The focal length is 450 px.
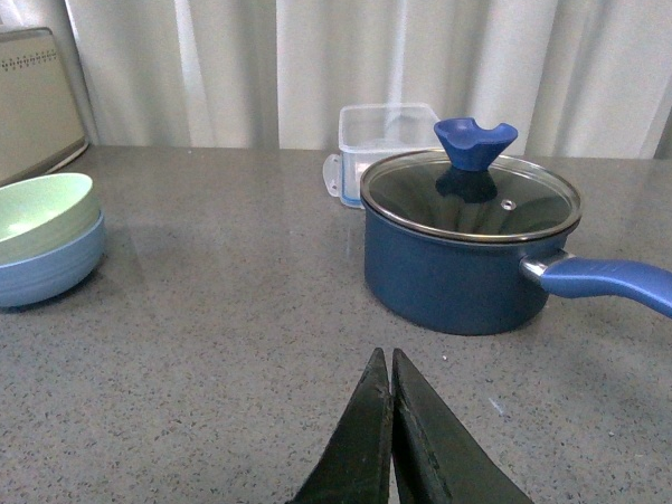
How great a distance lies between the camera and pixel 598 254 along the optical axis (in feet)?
1.429

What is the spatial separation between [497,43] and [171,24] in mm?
461

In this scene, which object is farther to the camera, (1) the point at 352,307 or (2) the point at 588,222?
(2) the point at 588,222

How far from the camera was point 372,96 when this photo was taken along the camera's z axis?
68.0 centimetres

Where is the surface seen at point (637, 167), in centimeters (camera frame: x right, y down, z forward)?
(44.3, -12.5, 64.6)

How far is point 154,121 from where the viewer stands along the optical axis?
28.69 inches

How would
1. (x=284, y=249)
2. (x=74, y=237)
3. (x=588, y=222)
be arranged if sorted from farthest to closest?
(x=588, y=222) > (x=284, y=249) > (x=74, y=237)

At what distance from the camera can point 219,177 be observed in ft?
2.020

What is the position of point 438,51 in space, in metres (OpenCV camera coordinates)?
(0.146, -0.284, 0.632)

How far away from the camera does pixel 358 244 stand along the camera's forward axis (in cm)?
44.8

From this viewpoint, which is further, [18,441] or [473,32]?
[473,32]

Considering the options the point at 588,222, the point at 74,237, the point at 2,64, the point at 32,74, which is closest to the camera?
the point at 74,237

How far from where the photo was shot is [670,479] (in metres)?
0.228

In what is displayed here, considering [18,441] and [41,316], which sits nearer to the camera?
[18,441]

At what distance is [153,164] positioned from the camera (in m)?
0.666

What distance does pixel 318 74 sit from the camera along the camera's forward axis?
2.157 ft

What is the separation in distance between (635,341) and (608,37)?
483 millimetres

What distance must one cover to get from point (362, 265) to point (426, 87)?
0.369m

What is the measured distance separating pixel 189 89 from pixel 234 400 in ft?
1.812

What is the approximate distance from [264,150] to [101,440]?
1.749ft

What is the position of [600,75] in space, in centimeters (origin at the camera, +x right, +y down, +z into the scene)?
(37.8, -25.2, 63.0)

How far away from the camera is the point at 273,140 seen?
2.410 feet
